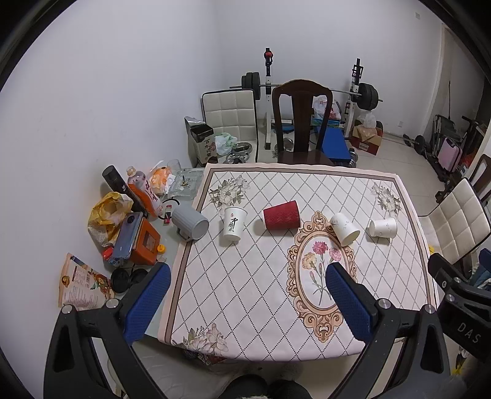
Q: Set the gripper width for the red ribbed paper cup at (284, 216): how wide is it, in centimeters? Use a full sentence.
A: The estimated width of the red ribbed paper cup at (284, 216) is 10.1cm.
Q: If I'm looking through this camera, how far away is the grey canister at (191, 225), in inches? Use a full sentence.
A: The grey canister at (191, 225) appears at a camera distance of 20.9in.
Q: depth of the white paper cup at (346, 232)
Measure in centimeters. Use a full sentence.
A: The white paper cup at (346, 232) has a depth from the camera of 47.8cm.
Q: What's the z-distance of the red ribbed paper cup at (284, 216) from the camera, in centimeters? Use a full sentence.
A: Along the camera's viewing axis, the red ribbed paper cup at (284, 216) is 52.7cm out.
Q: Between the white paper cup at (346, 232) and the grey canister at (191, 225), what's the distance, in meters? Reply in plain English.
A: Straight-line distance, the white paper cup at (346, 232) to the grey canister at (191, 225): 0.446m.
